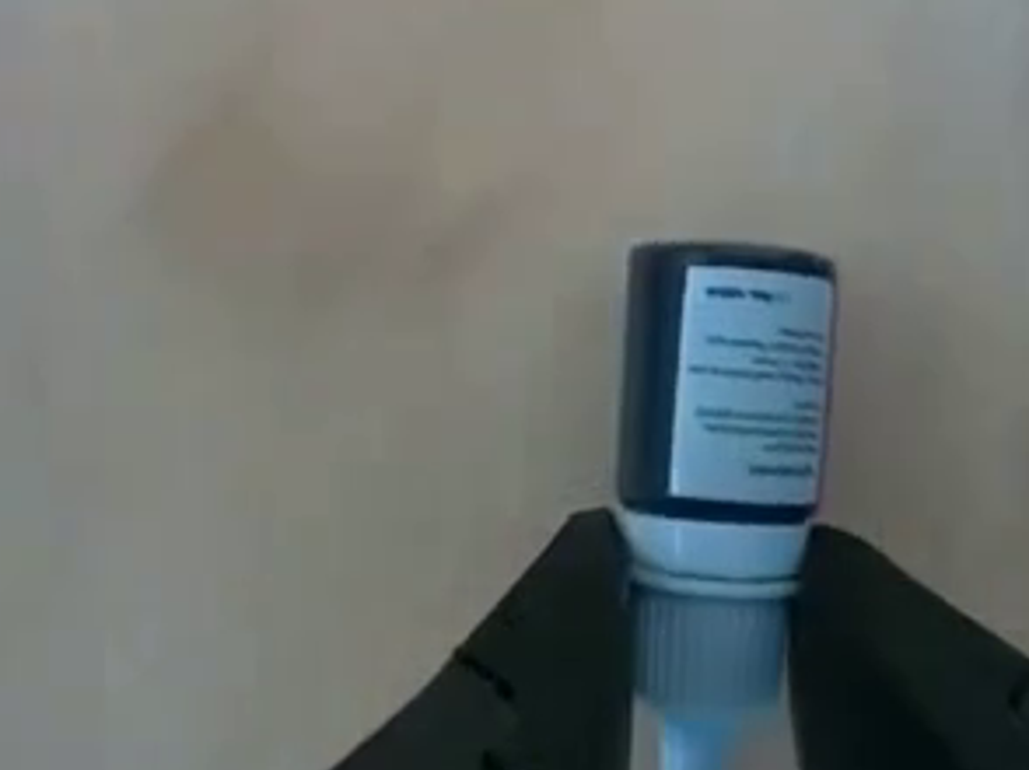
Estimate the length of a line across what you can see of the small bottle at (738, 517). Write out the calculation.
Physical size ≈ 1.6 cm
Endpoints: (617, 512), (809, 521)
Apparent size = sqrt((809 - 617)^2 + (521 - 512)^2) = 192 px
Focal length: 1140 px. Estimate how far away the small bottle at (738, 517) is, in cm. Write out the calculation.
Distance = focal length * physical size / apparent size = 1140 * 1.6 / 192 = 9.5 cm
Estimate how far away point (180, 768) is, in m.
0.106
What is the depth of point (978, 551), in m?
0.110
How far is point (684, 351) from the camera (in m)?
0.090
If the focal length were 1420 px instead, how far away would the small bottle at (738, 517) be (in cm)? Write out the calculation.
Distance = focal length * physical size / apparent size = 1420 * 1.6 / 192 = 11.8 cm
